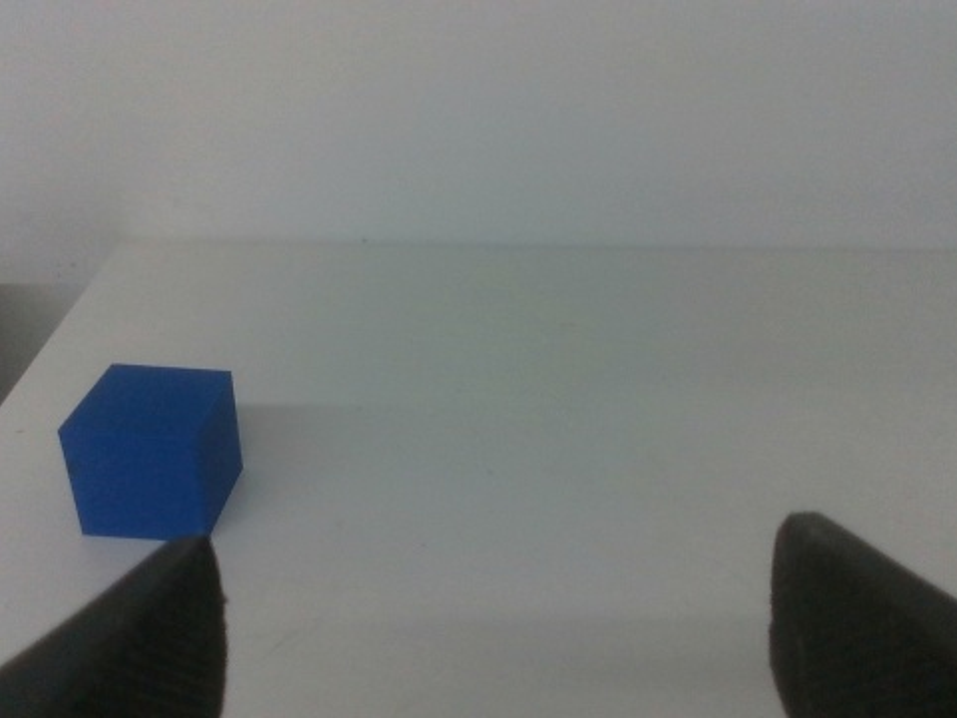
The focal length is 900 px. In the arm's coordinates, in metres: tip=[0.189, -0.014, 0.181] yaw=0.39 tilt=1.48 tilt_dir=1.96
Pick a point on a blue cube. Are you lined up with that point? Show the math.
Blue cube: at (150, 445)
Spot straight below the gripper: below the image
Error right in the image ≈ -0.123 m
Error up in the image ≈ 0.200 m
Image right, in the arm's axes = (cos(yaw), sin(yaw)) = (cos(0.39), sin(0.39)) = (0.925, 0.380)
Image up, in the arm's axes = (-sin(yaw), cos(yaw)) = (-0.380, 0.925)
Move = error right × image right + error up × image up = -0.123 × (0.925, 0.380) + 0.200 × (-0.380, 0.925) = (-0.190, 0.138) m
New position = tip + move = (0.189, -0.014) + (-0.190, 0.138) = (-0.001, 0.124) m
Length of the move = √((-0.190)² + 0.138²) = 0.235 m
Lined up (within 0.02 m)? 0.235 ≥ 0.02, so no
